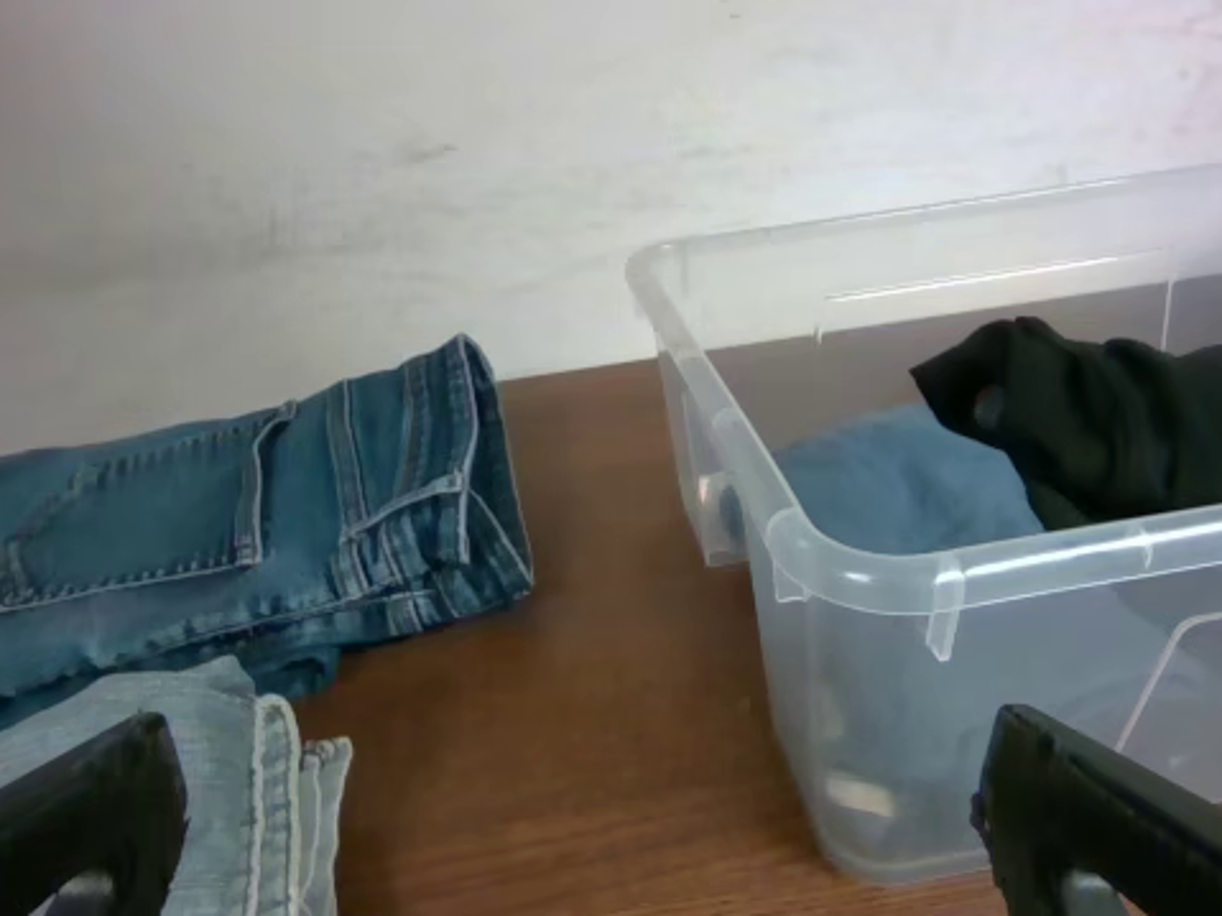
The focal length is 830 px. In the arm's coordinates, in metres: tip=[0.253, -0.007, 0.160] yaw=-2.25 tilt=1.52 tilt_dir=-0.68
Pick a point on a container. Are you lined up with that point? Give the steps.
Container: pixel (1195, 626)
Where the gripper would land, going straight down: below the image
Gap right in the image ≈ 0.139 m
Gap up in the image ≈ 0.086 m
Image right, in the arm's axes = (cos(yaw), sin(yaw)) = (cos(-2.25), sin(-2.25)) = (-0.628, -0.778)
Image up, in the arm's axes = (-sin(yaw), cos(yaw)) = (0.778, -0.628)
Move = gap right · image right + gap up · image up = 0.139 · (-0.628, -0.778) + 0.086 · (0.778, -0.628) = (-0.020, -0.162) m
New position = tip + move = (0.253, -0.007) + (-0.020, -0.162) = (0.233, -0.169) m
Length of the move = √((-0.020)² + (-0.162)²) = 0.163 m
Lined up (within 0.02 m)? 0.163 ≥ 0.02, so no
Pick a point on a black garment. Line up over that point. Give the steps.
Black garment: pixel (1139, 432)
Where the gripper would land, going straight down: below the image
Gap right in the image ≈ 0.217 m
Gap up in the image ≈ 0.237 m
Image right, in the arm's axes = (cos(yaw), sin(yaw)) = (cos(-2.25), sin(-2.25)) = (-0.628, -0.778)
Image up, in the arm's axes = (-sin(yaw), cos(yaw)) = (0.778, -0.628)
Move = gap right · image right + gap up · image up = 0.217 · (-0.628, -0.778) + 0.237 · (0.778, -0.628) = (0.048, -0.318) m
New position = tip + move = (0.253, -0.007) + (0.048, -0.318) = (0.301, -0.325) m
Length of the move = √(0.048² + (-0.318)²) = 0.322 m
Lined up before the move (within 0.02 m)? 0.322 ≥ 0.02, so no
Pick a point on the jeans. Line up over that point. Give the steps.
Jeans: pixel (284, 534)
Where the gripper would land, going straight down: below the image
Gap right in the image ≈ -0.159 m
Gap up in the image ≈ 0.257 m
Image right, in the arm's axes = (cos(yaw), sin(yaw)) = (cos(-2.25), sin(-2.25)) = (-0.628, -0.778)
Image up, in the arm's axes = (-sin(yaw), cos(yaw)) = (0.778, -0.628)
Move = gap right · image right + gap up · image up = -0.159 · (-0.628, -0.778) + 0.257 · (0.778, -0.628) = (0.300, -0.038) m
New position = tip + move = (0.253, -0.007) + (0.300, -0.038) = (0.553, -0.045) m
Length of the move = √(0.300² + (-0.038)²) = 0.302 m
Lined up before the move (within 0.02 m)? 0.302 ≥ 0.02, so no
